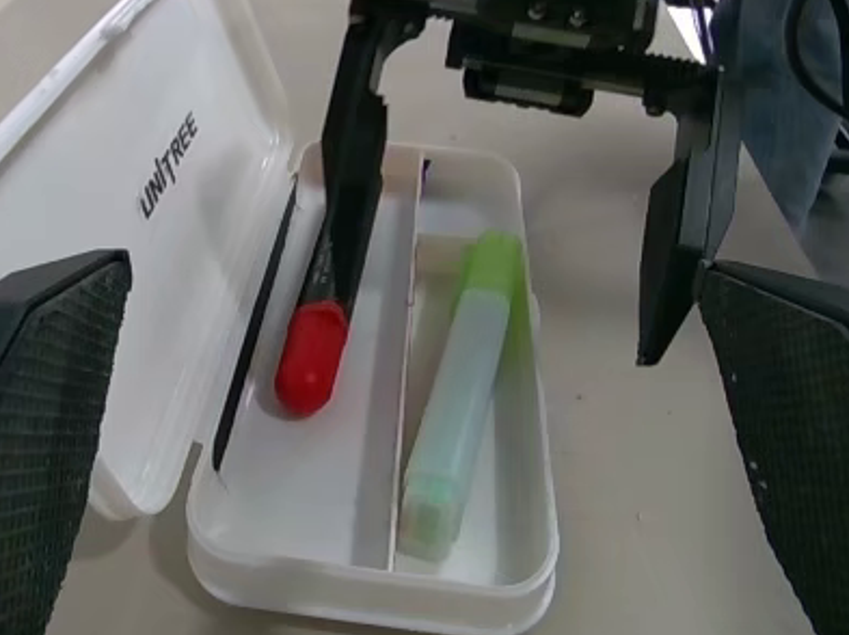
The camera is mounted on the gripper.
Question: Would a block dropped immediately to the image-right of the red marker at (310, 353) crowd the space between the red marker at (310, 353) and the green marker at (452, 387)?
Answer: yes

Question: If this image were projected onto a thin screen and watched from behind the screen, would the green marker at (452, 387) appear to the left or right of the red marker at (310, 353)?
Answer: left

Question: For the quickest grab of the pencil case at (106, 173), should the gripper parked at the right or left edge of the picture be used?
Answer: left

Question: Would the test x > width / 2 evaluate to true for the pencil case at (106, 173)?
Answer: no

